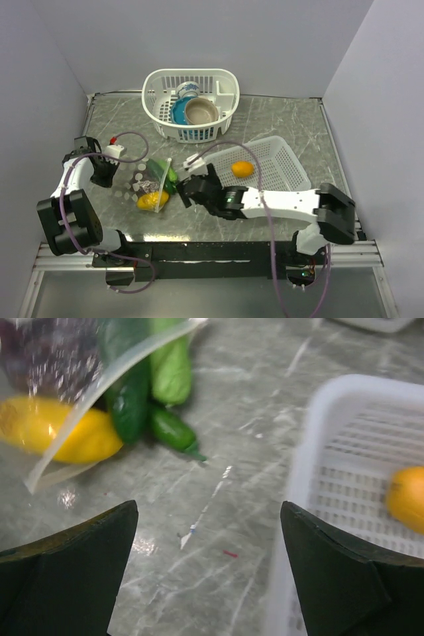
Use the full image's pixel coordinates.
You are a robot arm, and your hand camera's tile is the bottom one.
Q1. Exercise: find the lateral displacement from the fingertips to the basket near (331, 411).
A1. 9.1 cm to the right, roughly.

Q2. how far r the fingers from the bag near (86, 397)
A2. approx 15.4 cm

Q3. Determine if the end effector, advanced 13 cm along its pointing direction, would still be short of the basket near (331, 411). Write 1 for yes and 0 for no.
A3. 0

